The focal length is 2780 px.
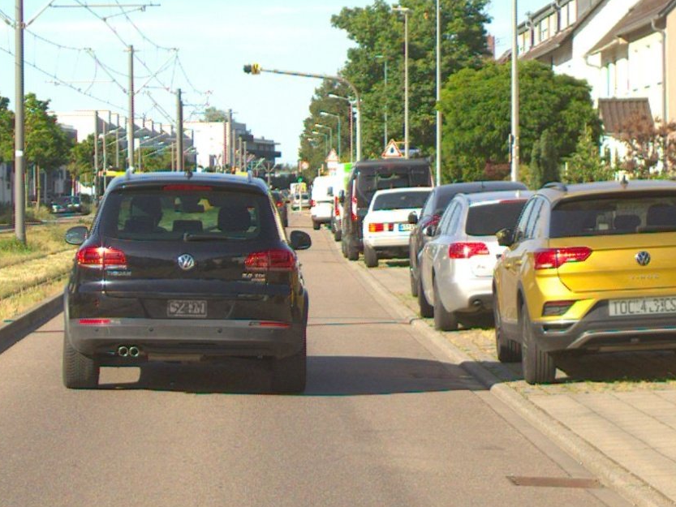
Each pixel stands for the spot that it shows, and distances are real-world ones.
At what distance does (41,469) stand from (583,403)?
589 cm

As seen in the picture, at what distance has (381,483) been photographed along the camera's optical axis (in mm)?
14707

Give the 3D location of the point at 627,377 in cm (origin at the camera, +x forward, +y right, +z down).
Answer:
(2227, 231, 98)

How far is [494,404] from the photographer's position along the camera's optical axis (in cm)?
2028

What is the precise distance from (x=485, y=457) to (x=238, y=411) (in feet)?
10.3

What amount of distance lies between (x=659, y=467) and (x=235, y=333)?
16.9 ft

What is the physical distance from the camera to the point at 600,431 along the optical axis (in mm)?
17774

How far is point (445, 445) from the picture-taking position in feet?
55.7

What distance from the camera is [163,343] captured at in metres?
20.0

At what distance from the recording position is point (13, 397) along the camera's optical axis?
19871mm

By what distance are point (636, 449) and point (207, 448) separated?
253 cm

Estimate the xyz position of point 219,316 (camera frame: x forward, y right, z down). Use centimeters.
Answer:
(2007, -86, 46)

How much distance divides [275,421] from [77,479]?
3.98 m

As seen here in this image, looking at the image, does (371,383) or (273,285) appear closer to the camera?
(273,285)

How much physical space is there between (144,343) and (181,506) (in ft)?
21.2

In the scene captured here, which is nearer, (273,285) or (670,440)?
(670,440)

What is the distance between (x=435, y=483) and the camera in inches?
586

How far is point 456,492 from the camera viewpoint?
14.4 meters

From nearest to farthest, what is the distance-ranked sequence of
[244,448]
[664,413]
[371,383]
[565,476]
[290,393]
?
[565,476] < [244,448] < [664,413] < [290,393] < [371,383]

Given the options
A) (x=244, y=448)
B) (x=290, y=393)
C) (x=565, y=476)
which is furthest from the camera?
(x=290, y=393)

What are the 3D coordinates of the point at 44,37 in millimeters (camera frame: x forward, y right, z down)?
(65870, -6989, -5108)

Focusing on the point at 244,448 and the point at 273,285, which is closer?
the point at 244,448

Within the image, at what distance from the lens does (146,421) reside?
59.8ft
